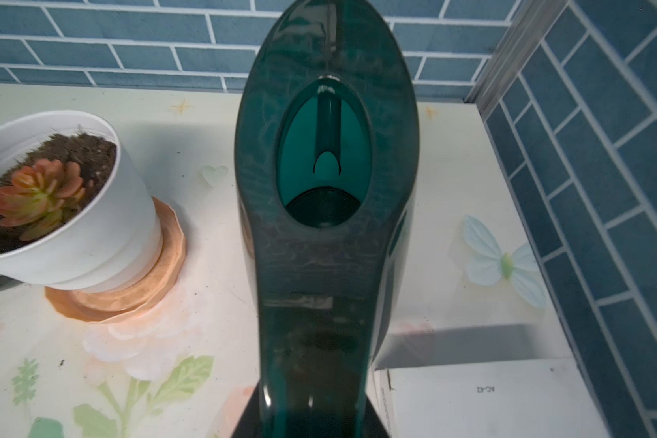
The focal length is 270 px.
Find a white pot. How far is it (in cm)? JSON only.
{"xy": [101, 251], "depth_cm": 20.5}
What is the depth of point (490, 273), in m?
0.299
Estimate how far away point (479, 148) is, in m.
0.384
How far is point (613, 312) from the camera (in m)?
0.273
